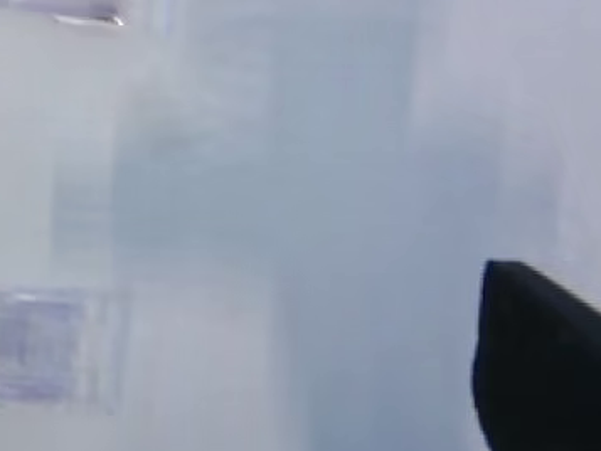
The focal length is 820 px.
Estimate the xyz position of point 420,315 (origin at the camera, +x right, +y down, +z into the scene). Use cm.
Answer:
(4.1, 3.0, 29.1)

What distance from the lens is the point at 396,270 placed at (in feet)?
0.94

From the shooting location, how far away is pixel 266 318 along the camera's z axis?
0.28 meters

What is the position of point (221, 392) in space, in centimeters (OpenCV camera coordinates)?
(-2.7, 5.6, 28.0)

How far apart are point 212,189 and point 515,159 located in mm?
104

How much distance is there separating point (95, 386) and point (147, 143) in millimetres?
81

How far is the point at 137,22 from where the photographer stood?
24.8 cm

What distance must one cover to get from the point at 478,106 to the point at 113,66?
0.12 meters

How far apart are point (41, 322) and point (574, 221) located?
18.3cm

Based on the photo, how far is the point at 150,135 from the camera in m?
0.26

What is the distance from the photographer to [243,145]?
264 mm

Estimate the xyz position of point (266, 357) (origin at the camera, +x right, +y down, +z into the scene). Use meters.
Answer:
(-0.012, 0.044, 0.281)

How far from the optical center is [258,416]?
285mm

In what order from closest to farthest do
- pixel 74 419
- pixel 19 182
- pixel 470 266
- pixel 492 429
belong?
pixel 492 429, pixel 19 182, pixel 74 419, pixel 470 266

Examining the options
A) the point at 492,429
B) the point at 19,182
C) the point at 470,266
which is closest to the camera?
the point at 492,429

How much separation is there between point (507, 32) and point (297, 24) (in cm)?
7.1

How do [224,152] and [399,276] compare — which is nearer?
[224,152]

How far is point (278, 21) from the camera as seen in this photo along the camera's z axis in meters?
0.26

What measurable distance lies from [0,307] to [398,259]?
0.13m

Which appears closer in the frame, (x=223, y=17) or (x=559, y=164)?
(x=223, y=17)

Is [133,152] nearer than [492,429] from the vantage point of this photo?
No

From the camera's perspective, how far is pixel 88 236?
0.26 metres

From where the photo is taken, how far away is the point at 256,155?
0.872 feet
